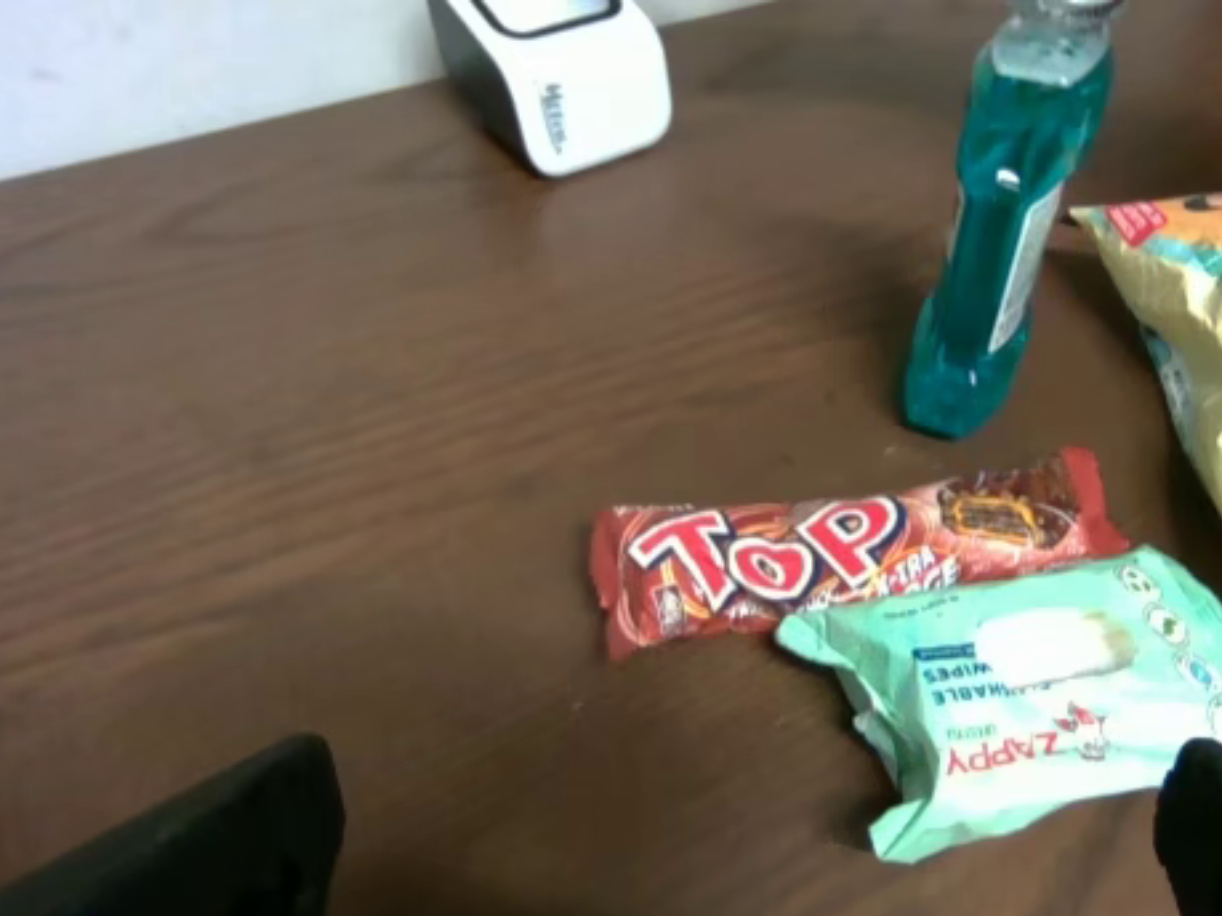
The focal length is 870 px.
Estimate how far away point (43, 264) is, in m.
0.388
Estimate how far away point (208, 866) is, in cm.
7.9
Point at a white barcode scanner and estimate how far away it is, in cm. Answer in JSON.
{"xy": [557, 62], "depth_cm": 41.4}
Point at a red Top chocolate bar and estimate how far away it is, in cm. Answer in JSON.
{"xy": [698, 571], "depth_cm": 25.6}
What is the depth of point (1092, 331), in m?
0.370
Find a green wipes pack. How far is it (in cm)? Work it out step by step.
Location: (1036, 683)
Edges: (1040, 576), (1076, 799)
Apparent size = sqrt((1076 - 1040)^2 + (799 - 576)^2) = 226 px
Physical size: about 6.1 cm
Depth = focal length * physical size / apparent size = 870 * 6.1 / 226 = 23.5 cm
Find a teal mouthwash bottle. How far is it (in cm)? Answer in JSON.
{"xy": [1042, 67], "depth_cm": 23.3}
